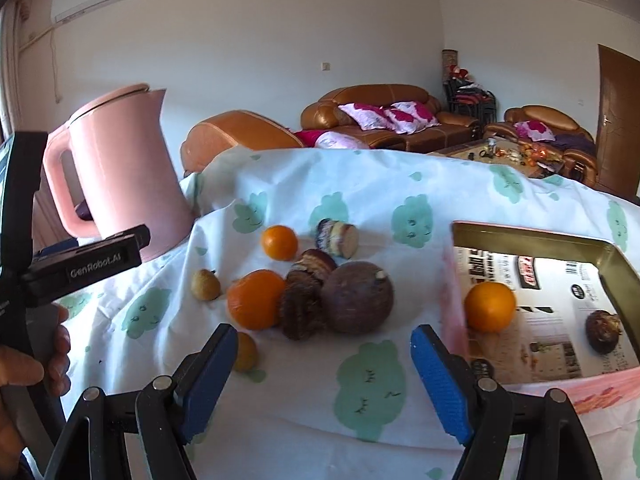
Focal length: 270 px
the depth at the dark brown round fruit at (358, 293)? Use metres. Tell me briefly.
Close to 0.16 m.
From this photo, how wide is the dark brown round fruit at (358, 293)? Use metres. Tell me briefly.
0.05 m or so.
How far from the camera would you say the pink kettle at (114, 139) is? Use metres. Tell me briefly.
About 0.22 m.
